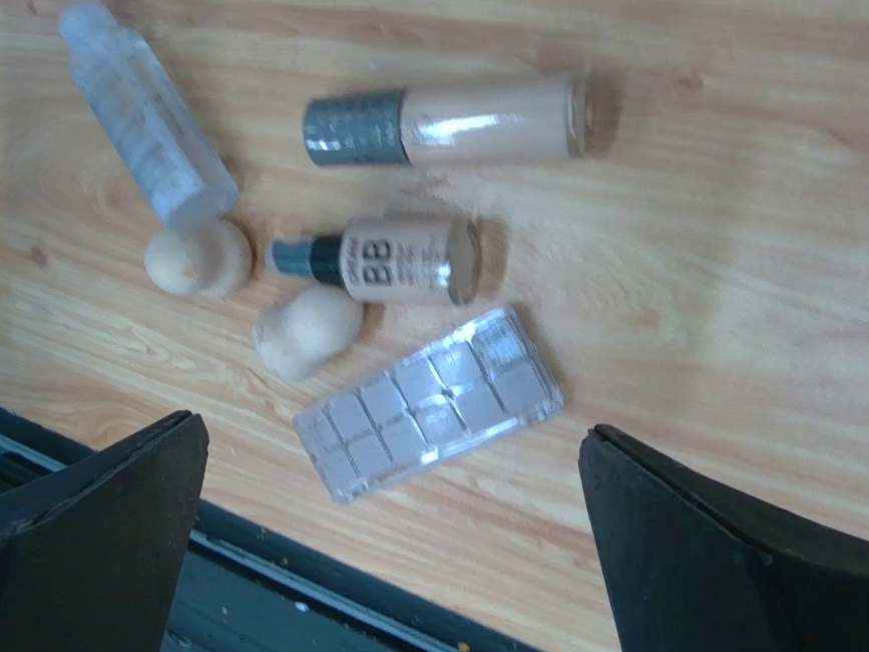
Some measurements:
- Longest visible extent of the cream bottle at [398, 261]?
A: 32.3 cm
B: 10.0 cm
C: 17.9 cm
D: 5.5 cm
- B
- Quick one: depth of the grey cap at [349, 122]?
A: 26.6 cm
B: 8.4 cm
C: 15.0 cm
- A
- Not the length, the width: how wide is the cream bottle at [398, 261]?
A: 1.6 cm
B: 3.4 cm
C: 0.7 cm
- B
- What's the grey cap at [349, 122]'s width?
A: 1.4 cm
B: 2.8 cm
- B
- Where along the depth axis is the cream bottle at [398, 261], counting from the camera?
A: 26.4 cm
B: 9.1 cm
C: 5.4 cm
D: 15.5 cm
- A
